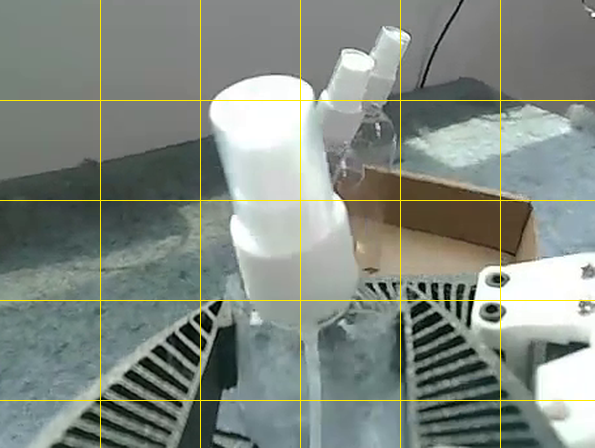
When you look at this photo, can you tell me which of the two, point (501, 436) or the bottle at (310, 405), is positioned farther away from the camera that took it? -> the bottle at (310, 405)
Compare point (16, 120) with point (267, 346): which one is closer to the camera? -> point (267, 346)
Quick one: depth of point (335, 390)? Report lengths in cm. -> 12.4 centimeters
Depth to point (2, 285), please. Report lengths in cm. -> 40.2 centimeters
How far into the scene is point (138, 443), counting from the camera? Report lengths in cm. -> 8.6 centimeters
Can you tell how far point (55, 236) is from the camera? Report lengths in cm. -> 45.1 centimeters
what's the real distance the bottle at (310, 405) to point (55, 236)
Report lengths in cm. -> 37.8 centimeters
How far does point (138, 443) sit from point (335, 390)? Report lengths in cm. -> 4.9 centimeters
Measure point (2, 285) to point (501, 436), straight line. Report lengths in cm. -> 39.3 centimeters
